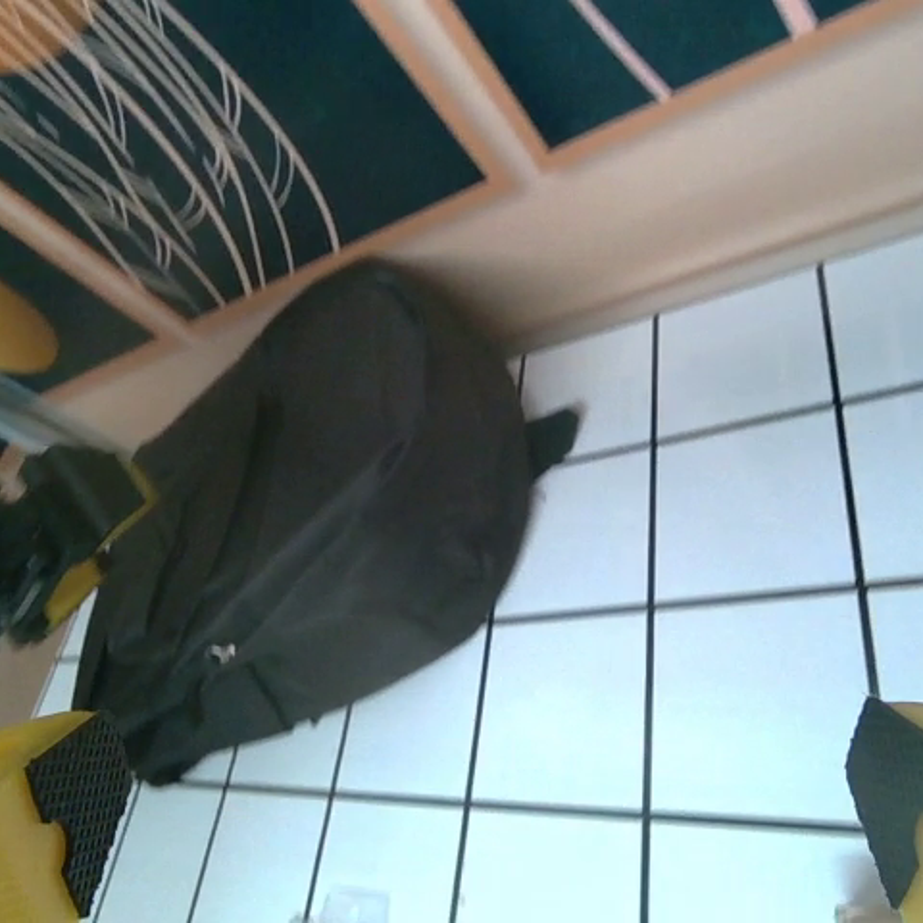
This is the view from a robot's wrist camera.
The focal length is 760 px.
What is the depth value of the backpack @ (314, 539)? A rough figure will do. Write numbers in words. forty centimetres
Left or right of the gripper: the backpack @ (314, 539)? left
